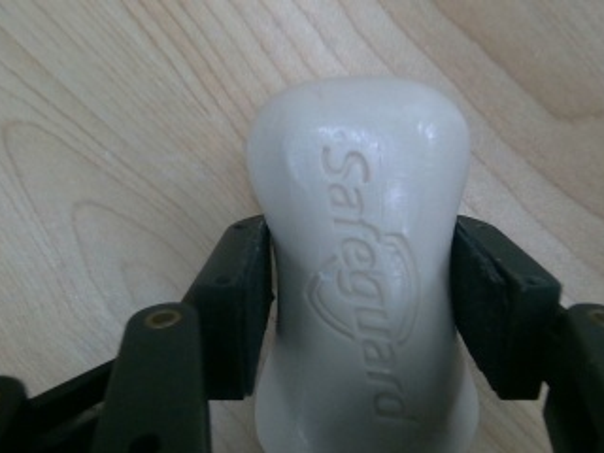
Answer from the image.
what is distance of pixel (108, 127) to the camera
In metres, please. -> ~0.116 m
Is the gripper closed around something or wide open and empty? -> Closed around an object
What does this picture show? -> A black two-fingered gripper holds a white bar of Safeguard soap by its narrow middle, against a light wood-grain surface.
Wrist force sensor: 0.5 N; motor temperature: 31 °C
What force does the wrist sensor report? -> 0.5 N
i need the depth for pixel (484, 419)
In metres, please. -> ~0.108 m
how much behind the white soap bar near (361, 246) is pixel (242, 140)
In metres, please. -> ~0.040 m
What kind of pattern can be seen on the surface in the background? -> The surface has a light wood grain pattern with curving lines.
